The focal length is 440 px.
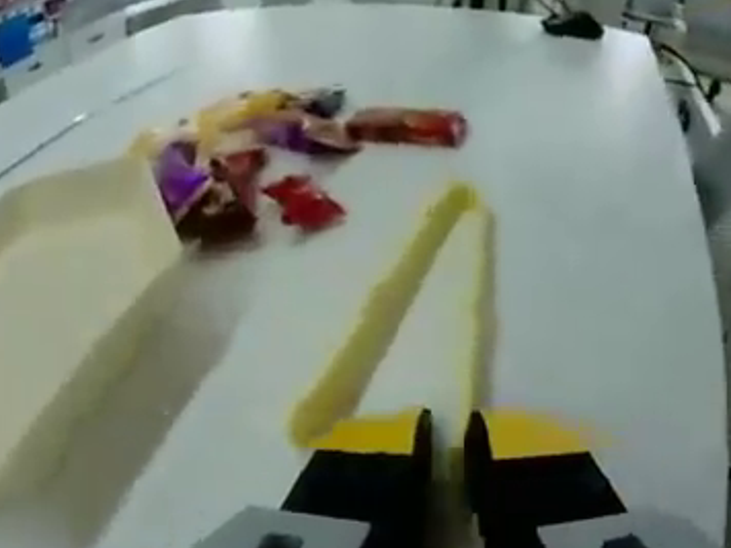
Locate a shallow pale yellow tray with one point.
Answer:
[31, 310]

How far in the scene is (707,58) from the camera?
1.536 meters

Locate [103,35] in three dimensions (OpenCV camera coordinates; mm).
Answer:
(-1538, -1215, 1820)

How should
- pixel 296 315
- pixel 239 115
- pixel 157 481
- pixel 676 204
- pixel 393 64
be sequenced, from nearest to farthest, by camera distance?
pixel 157 481, pixel 296 315, pixel 676 204, pixel 239 115, pixel 393 64

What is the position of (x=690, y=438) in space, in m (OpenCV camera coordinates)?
(0.099, 0.057, 0.102)

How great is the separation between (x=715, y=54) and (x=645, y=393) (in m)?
2.621

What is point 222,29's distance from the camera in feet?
2.254

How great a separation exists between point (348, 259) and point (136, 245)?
108 mm

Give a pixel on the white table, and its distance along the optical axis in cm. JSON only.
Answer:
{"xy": [596, 198], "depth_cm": 20.2}

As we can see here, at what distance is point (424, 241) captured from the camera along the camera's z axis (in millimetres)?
186

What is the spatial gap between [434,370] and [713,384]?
10.1cm

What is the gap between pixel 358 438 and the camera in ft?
0.331

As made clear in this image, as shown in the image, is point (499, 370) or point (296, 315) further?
point (296, 315)

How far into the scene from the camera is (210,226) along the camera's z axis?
0.660 feet

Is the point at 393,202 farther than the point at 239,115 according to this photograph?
No

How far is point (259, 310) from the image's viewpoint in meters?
0.168

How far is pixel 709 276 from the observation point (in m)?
0.150

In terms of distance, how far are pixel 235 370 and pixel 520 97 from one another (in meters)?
0.292

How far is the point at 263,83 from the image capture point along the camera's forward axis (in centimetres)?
38.8
